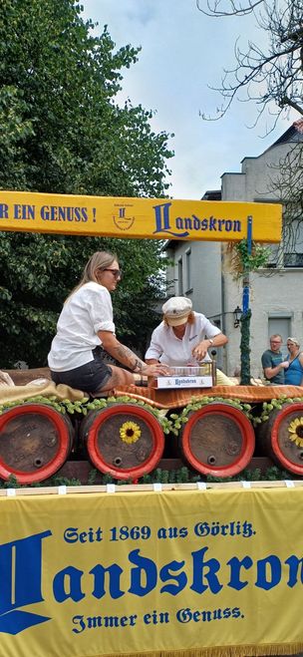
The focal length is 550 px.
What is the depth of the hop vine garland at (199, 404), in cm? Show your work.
Endpoints: (168, 422), (251, 405)
Physical size ≈ 40.9 cm
Size in the image = √((251 − 168)² + (422 − 405)²) = 85 px
Distance from the camera = focal length × physical size / size in the image = 550 × 40.9 / 85 = 264.6 cm
